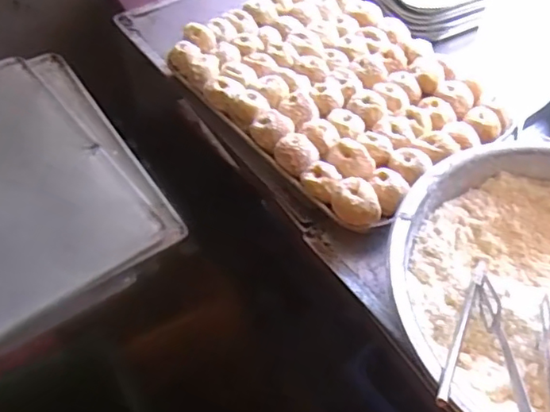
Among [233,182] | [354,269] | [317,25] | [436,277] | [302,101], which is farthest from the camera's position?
[233,182]

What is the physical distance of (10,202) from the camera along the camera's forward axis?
625mm

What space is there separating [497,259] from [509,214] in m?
0.05

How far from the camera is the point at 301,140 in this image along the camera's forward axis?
653 millimetres

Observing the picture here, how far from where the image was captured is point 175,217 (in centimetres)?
61.4

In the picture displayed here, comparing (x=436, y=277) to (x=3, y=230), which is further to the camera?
(x=3, y=230)

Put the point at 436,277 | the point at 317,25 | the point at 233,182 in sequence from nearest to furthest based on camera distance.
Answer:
the point at 436,277, the point at 317,25, the point at 233,182

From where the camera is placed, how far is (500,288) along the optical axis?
0.55 metres

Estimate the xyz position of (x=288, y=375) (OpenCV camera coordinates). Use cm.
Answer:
(2.7, 29.8, 104.4)

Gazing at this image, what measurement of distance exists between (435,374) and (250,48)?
0.48 m

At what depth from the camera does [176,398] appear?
1.02 metres

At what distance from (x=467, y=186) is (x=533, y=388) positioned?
8.07 inches

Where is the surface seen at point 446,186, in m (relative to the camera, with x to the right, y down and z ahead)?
(0.173, -0.019, 0.575)

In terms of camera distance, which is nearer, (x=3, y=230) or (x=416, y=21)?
(x=3, y=230)

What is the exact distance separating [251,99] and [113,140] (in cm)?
16.4

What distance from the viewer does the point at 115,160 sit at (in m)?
0.66

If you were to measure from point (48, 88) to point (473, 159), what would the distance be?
19.51 inches

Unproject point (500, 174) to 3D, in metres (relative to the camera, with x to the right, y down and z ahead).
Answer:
(0.239, -0.034, 0.599)

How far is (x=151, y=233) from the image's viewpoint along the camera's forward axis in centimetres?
60.3

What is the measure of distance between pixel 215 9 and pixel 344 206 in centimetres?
46.6

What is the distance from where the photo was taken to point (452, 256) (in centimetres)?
56.6

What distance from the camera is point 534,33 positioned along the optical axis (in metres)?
2.03
